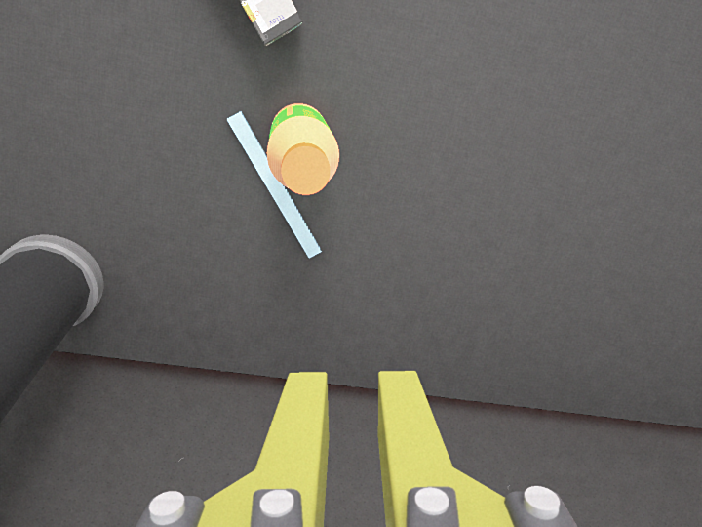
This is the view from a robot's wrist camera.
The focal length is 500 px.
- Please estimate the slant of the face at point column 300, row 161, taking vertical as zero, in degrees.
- 90°
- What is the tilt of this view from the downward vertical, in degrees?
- 24°
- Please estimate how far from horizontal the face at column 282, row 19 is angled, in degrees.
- 0°
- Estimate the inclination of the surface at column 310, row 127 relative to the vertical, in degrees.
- 21°
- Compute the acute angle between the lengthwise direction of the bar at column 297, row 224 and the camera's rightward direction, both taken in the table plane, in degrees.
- 63°
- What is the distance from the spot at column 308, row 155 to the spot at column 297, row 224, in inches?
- 7 in
